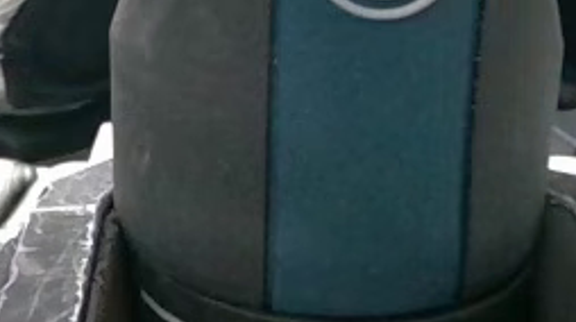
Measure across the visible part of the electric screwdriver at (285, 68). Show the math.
Actual size ≈ 3.6 cm
Endpoints: (113, 65), (555, 75)
Apparent size = sqrt((555 - 113)^2 + (75 - 65)^2) = 442 px
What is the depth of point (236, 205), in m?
0.07
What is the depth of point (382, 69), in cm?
6.5
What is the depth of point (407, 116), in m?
0.07
